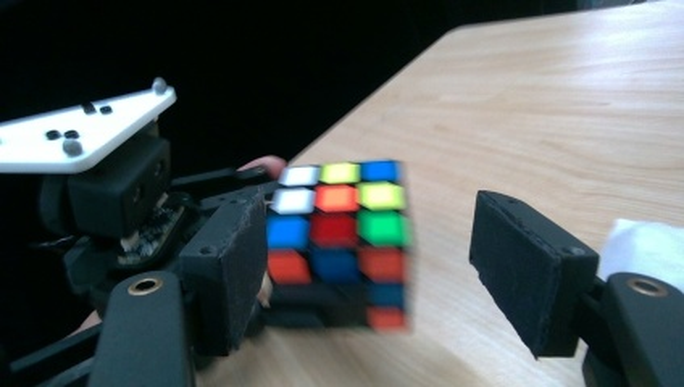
The z-distance from the camera to pixel column 360, row 199 is 14.8 cm.
Pixel column 623, row 223 has a depth from the camera of 21.1 cm.
distance from pixel column 208, row 258 to pixel column 360, row 199 is roughly 9.1 cm
